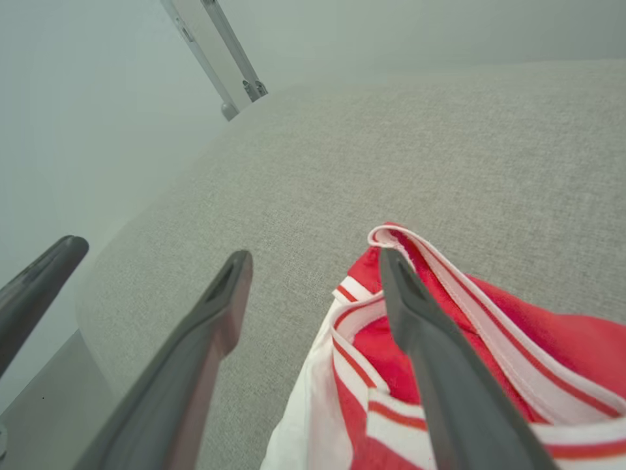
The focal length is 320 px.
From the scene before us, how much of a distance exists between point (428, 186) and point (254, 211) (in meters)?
0.173

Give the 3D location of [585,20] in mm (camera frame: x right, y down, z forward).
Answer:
(423, -333, 487)

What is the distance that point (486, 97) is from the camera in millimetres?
302

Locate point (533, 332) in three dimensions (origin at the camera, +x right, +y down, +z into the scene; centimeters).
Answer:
(10.2, 4.5, 15.0)

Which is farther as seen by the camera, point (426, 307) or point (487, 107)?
point (487, 107)

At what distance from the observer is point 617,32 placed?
1.553ft

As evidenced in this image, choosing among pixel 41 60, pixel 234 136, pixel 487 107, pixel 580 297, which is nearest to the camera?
pixel 580 297

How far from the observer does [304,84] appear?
0.523m

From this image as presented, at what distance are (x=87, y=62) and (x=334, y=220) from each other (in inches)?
30.84

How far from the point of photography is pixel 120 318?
34.4 cm

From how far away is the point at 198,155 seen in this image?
20.63 inches

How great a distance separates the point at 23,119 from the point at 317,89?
62.4 centimetres

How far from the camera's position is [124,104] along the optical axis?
776 millimetres

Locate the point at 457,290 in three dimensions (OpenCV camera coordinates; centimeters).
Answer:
(7.7, 3.0, 17.3)

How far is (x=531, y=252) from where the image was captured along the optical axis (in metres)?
0.191

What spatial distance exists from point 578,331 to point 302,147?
0.305 m

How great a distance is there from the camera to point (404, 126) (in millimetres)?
321

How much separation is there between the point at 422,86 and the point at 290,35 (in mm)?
610

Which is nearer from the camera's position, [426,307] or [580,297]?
[426,307]

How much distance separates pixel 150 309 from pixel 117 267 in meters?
0.127

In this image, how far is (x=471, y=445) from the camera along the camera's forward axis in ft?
0.183

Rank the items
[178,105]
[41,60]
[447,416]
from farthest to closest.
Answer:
1. [178,105]
2. [41,60]
3. [447,416]

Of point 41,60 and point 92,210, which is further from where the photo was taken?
point 92,210
